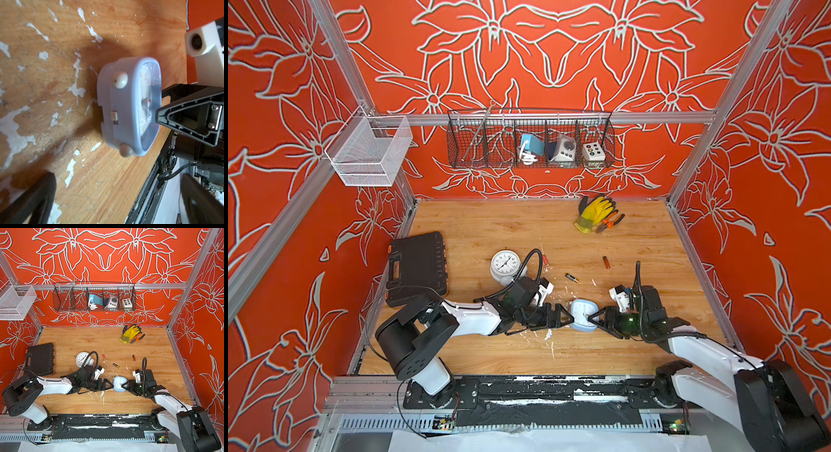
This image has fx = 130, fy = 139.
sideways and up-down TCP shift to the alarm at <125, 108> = 4 mm to the right; 43 mm up
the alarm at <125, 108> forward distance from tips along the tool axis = 28 mm
